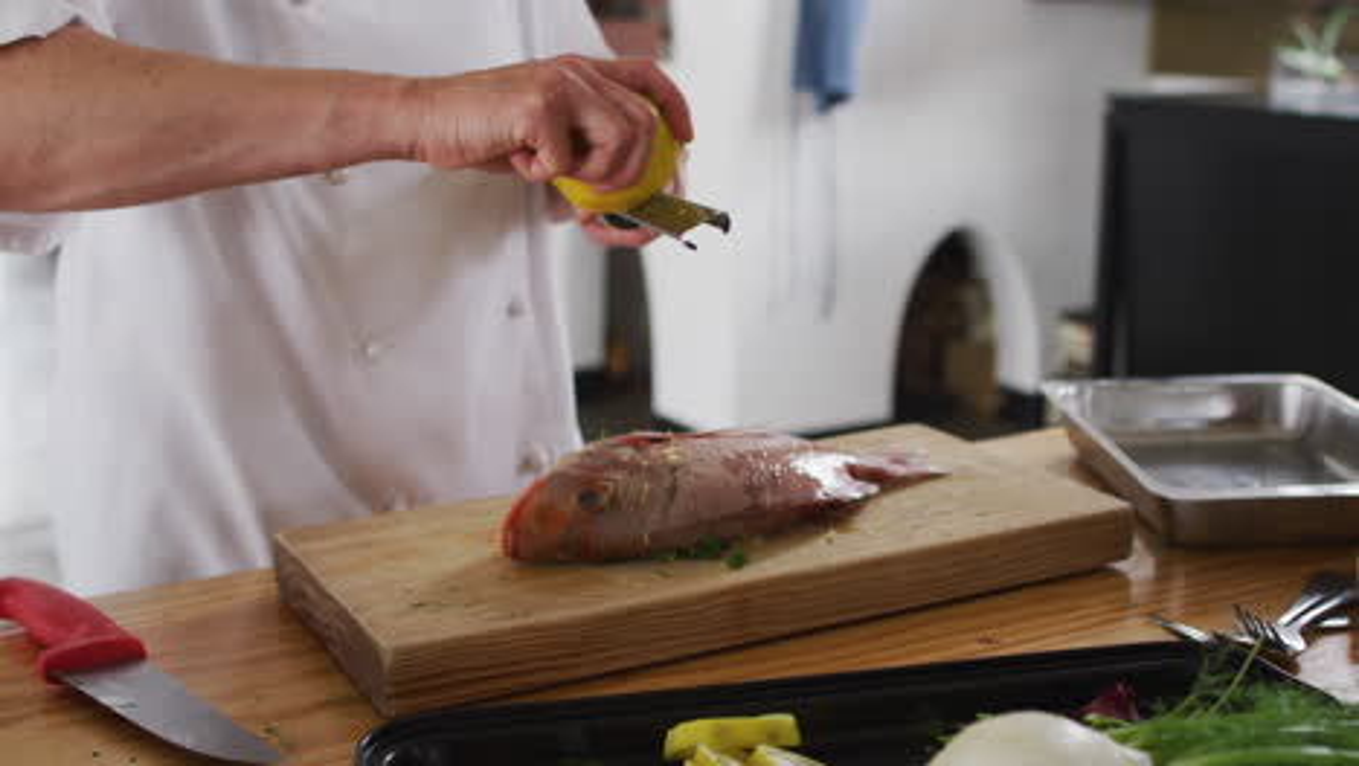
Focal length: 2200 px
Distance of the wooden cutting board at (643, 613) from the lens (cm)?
About 95.4 cm.
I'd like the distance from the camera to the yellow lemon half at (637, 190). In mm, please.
I'd say 1026 mm.
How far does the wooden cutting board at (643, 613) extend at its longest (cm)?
Best guess, 37.0 cm.
